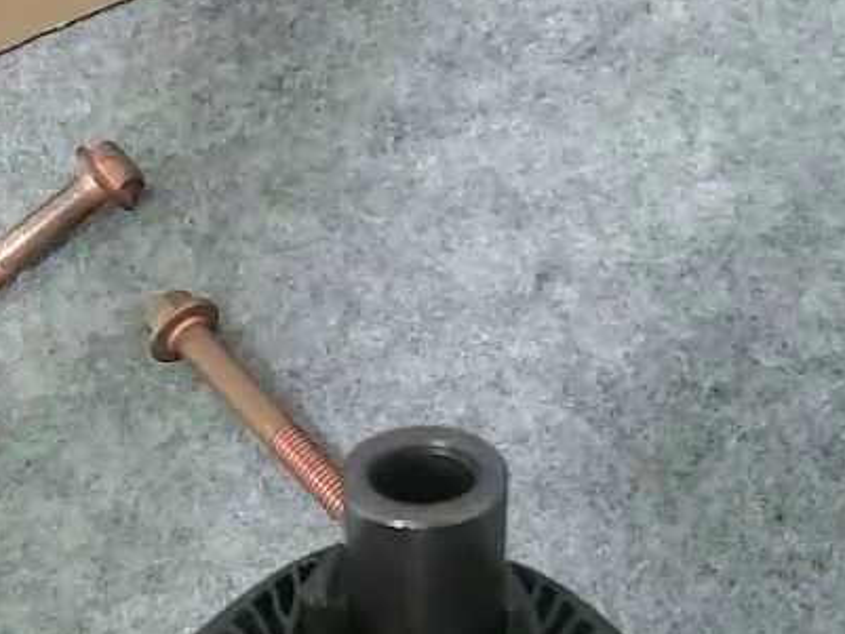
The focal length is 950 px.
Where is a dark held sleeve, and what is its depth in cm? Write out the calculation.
Position in the image: (422, 586)
Edges: (342, 584), (504, 584)
Size in pixels = 504 - 342 = 162 px
Actual size ~ 2.0 cm
Depth = focal length * actual size / size in pixels = 950 * 2.0 / 162 = 11.7 cm
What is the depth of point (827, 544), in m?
0.215
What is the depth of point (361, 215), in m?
0.259
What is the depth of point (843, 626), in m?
0.209
